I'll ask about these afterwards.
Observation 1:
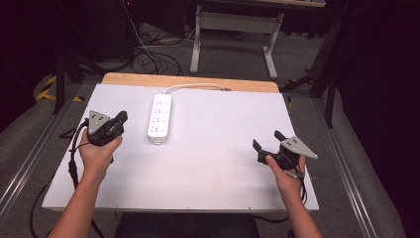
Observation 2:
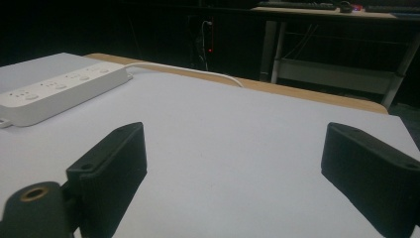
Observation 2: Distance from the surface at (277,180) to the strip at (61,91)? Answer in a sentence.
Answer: The distance of the strip at (61,91) from the surface at (277,180) is about 13.0 in.
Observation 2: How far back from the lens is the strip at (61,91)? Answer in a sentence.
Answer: The distance from the camera to the strip at (61,91) is 12.8 in.
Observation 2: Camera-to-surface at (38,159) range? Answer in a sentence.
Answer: The scene depth at the surface at (38,159) is 9.4 in.
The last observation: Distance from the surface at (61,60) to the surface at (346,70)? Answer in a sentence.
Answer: The distance from the surface at (346,70) to the surface at (61,60) is 66.9 in.
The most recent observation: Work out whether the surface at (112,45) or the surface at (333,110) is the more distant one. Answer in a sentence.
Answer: Between the surface at (112,45) and the surface at (333,110), the one lying at greater depth is the surface at (112,45).
